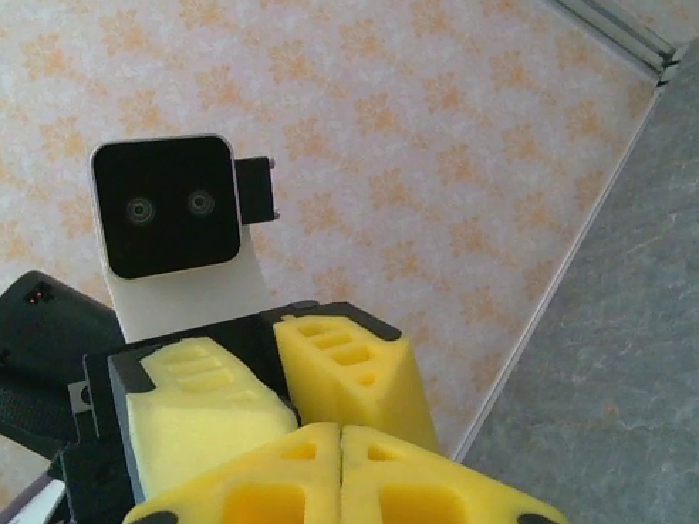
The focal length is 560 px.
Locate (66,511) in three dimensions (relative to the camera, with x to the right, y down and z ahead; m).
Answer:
(-0.149, 0.131, 0.293)

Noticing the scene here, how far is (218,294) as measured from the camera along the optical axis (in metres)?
0.183

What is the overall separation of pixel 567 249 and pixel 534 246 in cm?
4.7

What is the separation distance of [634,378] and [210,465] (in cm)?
47.2

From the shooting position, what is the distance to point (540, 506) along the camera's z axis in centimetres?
6.7

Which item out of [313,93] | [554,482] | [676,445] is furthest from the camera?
[313,93]

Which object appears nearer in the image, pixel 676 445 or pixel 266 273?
pixel 676 445

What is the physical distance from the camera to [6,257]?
2.150 ft

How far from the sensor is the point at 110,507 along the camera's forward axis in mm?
161

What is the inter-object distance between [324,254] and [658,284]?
14.83 inches

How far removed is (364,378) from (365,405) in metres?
0.013

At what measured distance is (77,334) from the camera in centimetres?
23.3

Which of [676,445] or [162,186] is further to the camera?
[676,445]

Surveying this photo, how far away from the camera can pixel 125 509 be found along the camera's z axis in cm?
16.3

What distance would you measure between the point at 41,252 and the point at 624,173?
2.292ft

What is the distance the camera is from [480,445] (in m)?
0.647

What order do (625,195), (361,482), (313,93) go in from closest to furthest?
(361,482) < (625,195) < (313,93)

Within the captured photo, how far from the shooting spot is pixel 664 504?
15.75 inches

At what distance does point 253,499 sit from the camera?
72 mm

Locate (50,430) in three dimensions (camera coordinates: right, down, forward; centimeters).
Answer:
(-12.3, 7.0, 22.9)

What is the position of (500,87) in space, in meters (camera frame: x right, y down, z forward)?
(0.198, -0.229, 0.718)

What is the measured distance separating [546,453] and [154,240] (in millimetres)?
481

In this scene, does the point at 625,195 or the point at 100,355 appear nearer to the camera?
the point at 100,355
